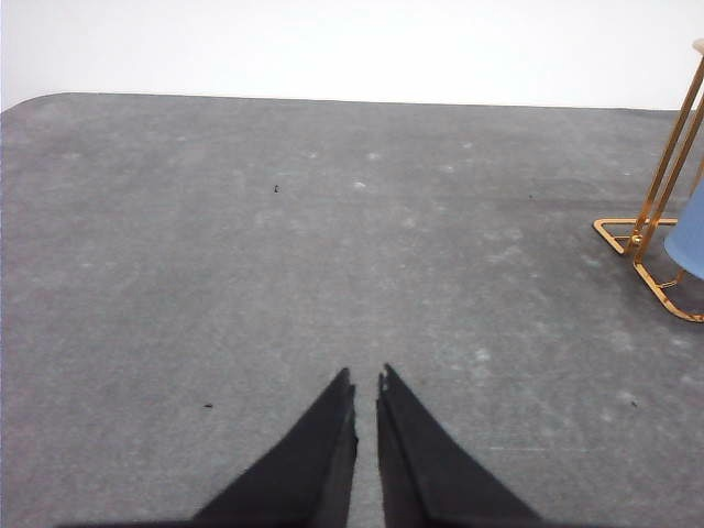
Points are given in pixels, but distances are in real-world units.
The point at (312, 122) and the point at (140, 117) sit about twenty-one centimetres from each other.
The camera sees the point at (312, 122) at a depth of sixty-two centimetres.
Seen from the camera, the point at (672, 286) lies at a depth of thirty-six centimetres.
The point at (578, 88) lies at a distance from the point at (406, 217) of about forty-two centimetres.
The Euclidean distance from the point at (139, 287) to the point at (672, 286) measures thirty-seven centimetres.
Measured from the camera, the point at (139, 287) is thirty-three centimetres away.
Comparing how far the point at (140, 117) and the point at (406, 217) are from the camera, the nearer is the point at (406, 217).
